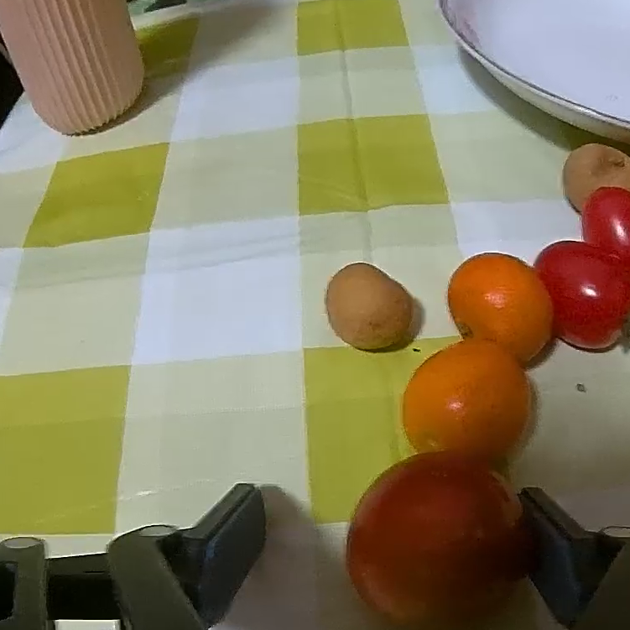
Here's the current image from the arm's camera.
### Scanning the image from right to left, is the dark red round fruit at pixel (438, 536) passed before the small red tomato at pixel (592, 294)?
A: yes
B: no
B

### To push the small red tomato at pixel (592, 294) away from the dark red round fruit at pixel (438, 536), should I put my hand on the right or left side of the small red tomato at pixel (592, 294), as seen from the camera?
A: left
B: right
A

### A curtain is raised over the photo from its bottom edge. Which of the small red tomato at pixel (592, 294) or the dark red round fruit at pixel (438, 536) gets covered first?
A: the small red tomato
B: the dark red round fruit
B

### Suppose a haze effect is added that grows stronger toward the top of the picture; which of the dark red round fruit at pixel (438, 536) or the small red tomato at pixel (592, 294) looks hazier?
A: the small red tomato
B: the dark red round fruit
A

